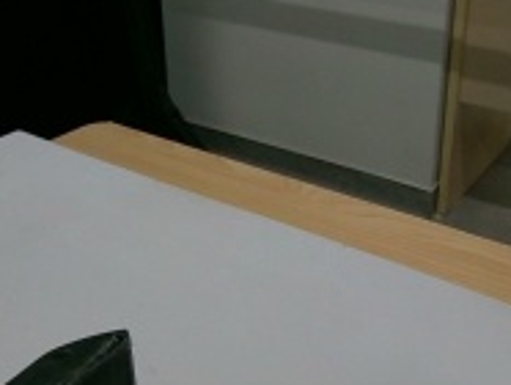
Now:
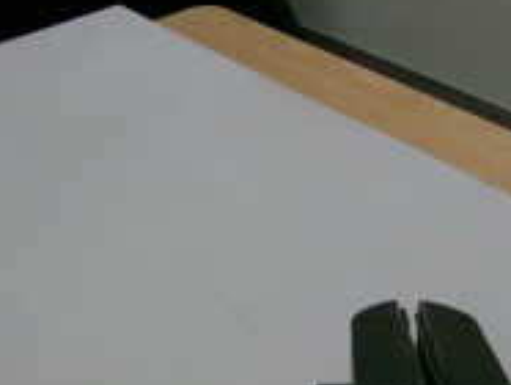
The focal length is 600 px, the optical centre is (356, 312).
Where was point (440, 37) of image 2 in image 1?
[319, 121]
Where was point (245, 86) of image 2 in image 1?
[139, 189]
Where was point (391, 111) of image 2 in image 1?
[267, 196]
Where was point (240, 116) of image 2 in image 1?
[137, 215]
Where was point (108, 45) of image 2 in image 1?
[11, 166]
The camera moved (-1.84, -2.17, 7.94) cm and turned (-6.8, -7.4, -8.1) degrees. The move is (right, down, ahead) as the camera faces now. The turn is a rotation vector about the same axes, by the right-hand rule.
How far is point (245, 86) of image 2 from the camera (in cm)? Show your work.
Match in image 1: (139, 189)
Lens distortion: small
Without the rotation = (139, 189) rotated by (6.8, 7.4, 8.1) degrees = (241, 94)
Parallax in y = 94 - 86 = 8 px, too small to triangulate
Depth ≈ 44.6 cm
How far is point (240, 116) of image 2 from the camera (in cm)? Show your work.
Match in image 1: (137, 215)
Lens distortion: small
Without the rotation = (137, 215) rotated by (6.8, 7.4, 8.1) degrees = (237, 121)
Parallax in y = 121 - 116 = 5 px, too small to triangulate
Depth ≈ 41.4 cm
